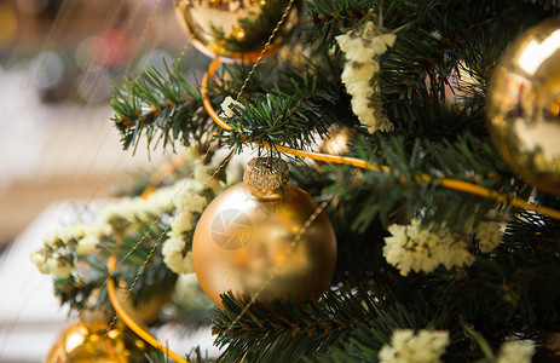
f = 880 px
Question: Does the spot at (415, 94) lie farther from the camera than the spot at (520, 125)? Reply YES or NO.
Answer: YES

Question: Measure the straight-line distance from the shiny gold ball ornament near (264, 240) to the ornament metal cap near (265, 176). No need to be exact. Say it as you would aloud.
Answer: Three centimetres

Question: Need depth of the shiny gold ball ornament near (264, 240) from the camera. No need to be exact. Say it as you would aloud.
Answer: Thirty-six centimetres

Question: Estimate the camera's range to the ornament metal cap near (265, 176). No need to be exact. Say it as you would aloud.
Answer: Thirty-seven centimetres

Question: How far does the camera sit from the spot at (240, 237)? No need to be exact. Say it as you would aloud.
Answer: Thirty-six centimetres

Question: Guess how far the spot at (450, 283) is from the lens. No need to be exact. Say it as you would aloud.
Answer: Thirty-five centimetres

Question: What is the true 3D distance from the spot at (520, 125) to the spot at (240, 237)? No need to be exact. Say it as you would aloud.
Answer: Thirteen centimetres

